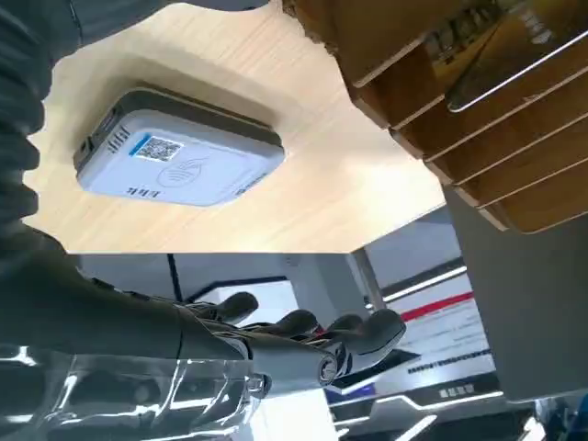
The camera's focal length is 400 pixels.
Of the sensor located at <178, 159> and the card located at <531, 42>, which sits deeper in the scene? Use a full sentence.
As for the sensor located at <178, 159> and the card located at <531, 42>, the farther away is the sensor.
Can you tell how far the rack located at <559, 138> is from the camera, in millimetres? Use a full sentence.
Along the camera's viewing axis, the rack located at <559, 138> is 183 millimetres out.
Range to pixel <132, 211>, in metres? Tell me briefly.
The depth of pixel <132, 211> is 0.354 metres.
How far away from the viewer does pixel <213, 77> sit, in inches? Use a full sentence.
In this image, the depth of pixel <213, 77> is roughly 9.4 inches.
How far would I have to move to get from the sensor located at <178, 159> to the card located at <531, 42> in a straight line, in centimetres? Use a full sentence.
Between the sensor located at <178, 159> and the card located at <531, 42>, the distance is 20.2 centimetres.
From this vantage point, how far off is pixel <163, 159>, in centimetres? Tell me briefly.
The depth of pixel <163, 159> is 24.7 centimetres.
